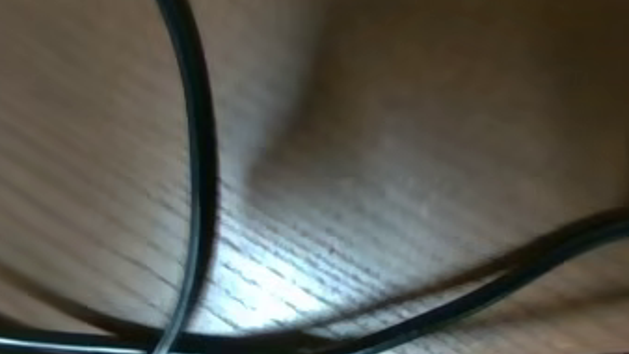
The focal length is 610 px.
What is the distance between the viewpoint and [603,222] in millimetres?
125

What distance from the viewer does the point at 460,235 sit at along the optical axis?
0.432 feet

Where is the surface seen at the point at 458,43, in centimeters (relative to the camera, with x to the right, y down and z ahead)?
(2.9, -2.7, 12.3)

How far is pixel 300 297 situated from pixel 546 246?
5.7 centimetres

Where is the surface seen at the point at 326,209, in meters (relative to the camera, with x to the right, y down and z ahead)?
(0.003, 0.007, 0.136)

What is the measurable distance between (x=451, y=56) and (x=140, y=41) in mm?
67

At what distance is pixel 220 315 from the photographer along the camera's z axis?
0.485ft

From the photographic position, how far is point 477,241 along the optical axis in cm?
13.1

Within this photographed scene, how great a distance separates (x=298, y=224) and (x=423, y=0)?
0.180 feet

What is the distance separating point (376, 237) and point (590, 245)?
1.79 inches

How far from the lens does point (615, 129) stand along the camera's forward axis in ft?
0.396

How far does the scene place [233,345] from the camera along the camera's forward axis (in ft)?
0.488

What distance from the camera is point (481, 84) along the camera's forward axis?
124 mm

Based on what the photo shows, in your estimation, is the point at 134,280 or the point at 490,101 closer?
the point at 490,101

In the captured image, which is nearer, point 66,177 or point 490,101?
point 490,101

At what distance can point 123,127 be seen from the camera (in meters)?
0.141

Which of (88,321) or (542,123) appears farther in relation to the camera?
(88,321)

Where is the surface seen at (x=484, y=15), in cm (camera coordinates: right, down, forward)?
(3.4, -3.2, 12.1)

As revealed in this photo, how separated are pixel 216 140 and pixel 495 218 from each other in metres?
0.064

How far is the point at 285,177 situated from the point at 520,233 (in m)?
0.053

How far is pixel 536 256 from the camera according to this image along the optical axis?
0.424 ft
